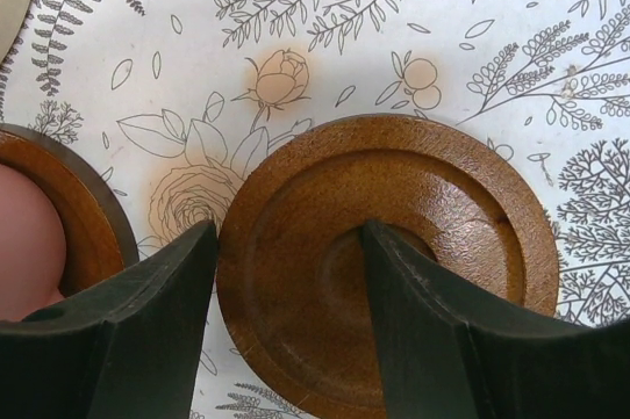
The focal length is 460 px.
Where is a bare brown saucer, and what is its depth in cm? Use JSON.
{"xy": [415, 174], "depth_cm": 14.1}
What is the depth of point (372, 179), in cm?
14.3
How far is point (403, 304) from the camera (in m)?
0.10
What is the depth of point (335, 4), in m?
0.14
